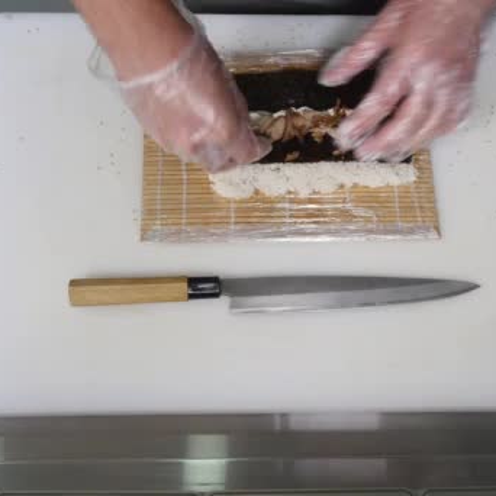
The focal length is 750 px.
**need width of the metal knife blade**
2.9 cm

**depth from camera for the transparent plastic glove at x=196, y=110**
61.0 cm

**Not the length, the width: how wide is the transparent plastic glove at x=196, y=110?**
10.9 cm

**Check the length of the wooden knife handle.**
13.2 cm

**Measure the width of the wooden knife handle from the image.**
2.2 cm

**Actual length of the metal knife blade, please.**
22.6 cm

**The bamboo sushi mat at x=280, y=215 — depth?**
70.6 cm

